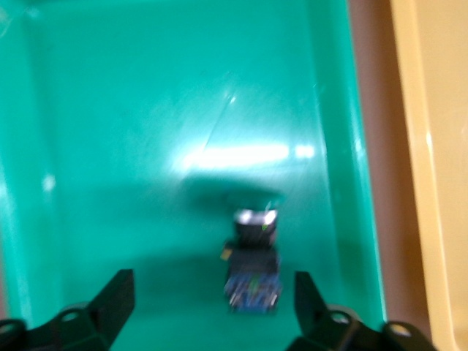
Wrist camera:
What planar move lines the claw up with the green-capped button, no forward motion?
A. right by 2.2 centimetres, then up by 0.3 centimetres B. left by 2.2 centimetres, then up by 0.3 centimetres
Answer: A.
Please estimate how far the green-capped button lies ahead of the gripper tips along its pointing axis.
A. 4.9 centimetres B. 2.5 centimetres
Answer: B.
